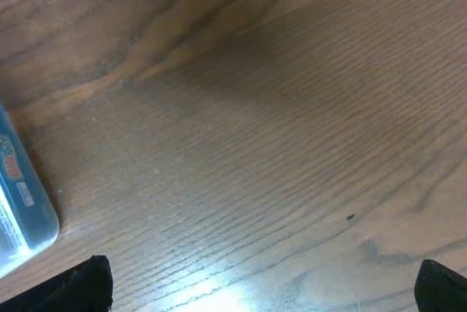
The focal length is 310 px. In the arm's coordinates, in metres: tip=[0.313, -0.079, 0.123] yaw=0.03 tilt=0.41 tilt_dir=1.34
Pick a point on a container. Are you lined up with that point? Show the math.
Container: at (9, 217)
Spot straight below the gripper: (244, 211)
Offset right in the picture ~ -0.142 m
Offset up in the picture ~ 0.002 m
Picture right, in the arm's axes = (cos(yaw), sin(yaw)) = (cos(0.03), sin(0.03)) = (1.000, 0.030)
Picture up, in the arm's axes = (-sin(yaw), cos(yaw)) = (-0.030, 1.000)
Move = offset right * picture right + offset up * picture up = -0.142 * (1.000, 0.030) + 0.002 * (-0.030, 1.000) = (-0.142, -0.002) m
Goal = tip + move = (0.313, -0.079) + (-0.142, -0.002) = (0.171, -0.081) m
Length of the move = sqrt((-0.142)**2 + (-0.002)**2) = 0.142 m
Lined up (within 0.02 m)? 0.142 >= 0.02, so no
